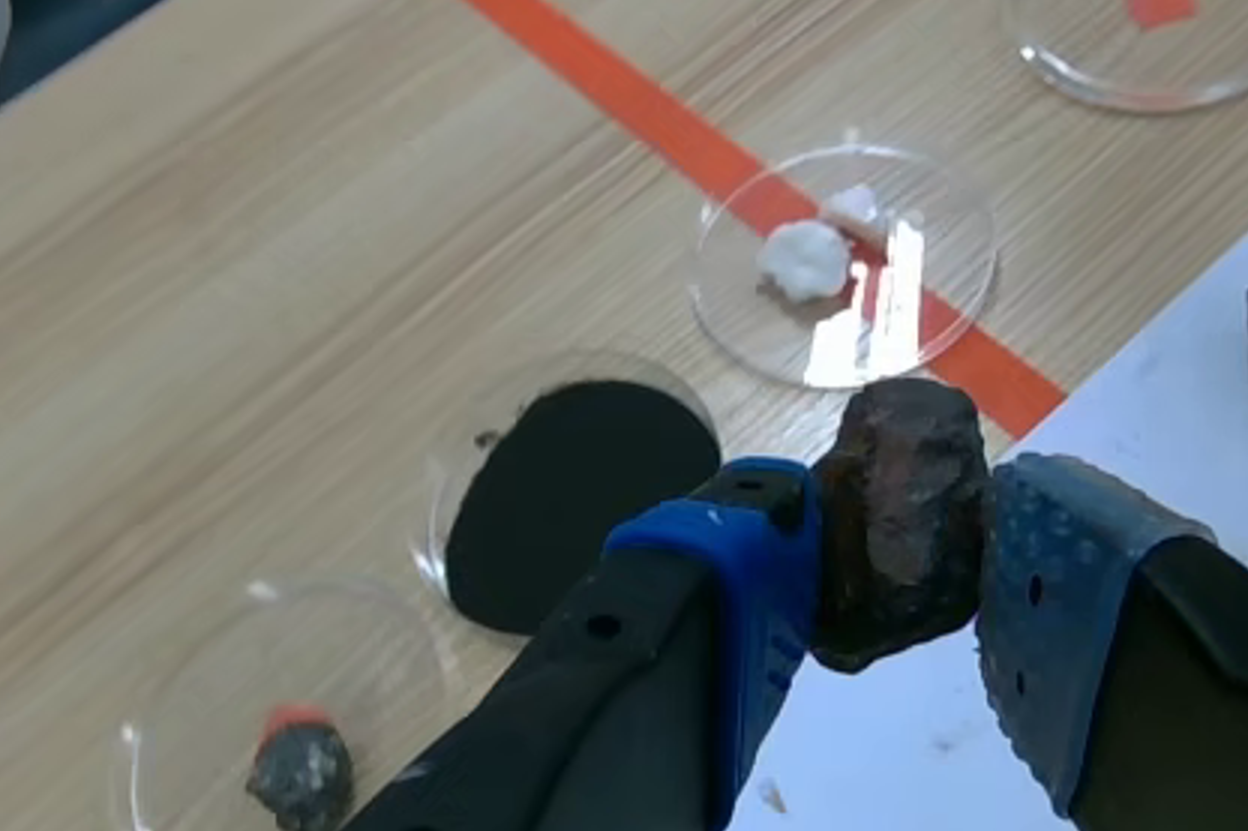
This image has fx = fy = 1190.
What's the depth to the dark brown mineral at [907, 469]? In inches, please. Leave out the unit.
5.2
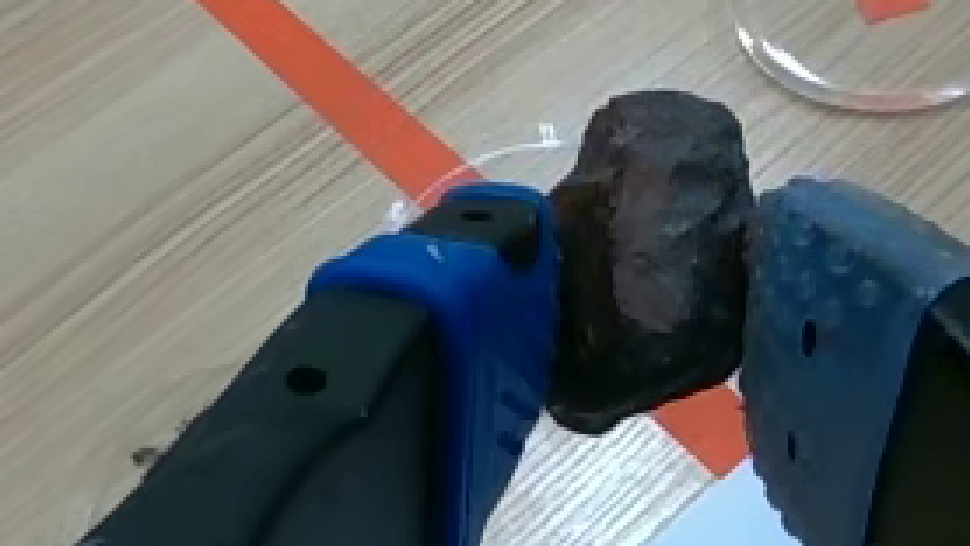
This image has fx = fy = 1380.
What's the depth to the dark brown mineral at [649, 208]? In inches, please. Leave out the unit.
5.2
